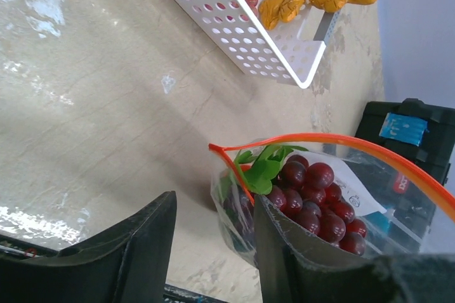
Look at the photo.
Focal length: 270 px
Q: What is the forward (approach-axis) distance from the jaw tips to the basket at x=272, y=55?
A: 17 cm.
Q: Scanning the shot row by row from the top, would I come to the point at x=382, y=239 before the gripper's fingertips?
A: No.
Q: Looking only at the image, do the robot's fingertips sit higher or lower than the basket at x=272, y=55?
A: Lower.
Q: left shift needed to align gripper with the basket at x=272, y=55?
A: No.
